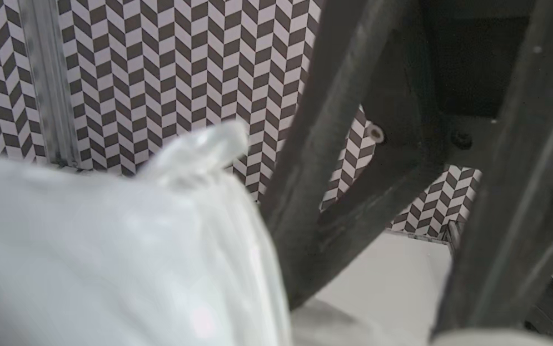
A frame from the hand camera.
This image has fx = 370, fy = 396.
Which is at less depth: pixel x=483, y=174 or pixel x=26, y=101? pixel x=483, y=174
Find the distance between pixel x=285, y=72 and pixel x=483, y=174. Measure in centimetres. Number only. 55.8
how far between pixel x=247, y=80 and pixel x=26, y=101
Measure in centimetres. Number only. 33.6
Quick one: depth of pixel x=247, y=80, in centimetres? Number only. 61.7
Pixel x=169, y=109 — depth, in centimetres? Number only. 66.3
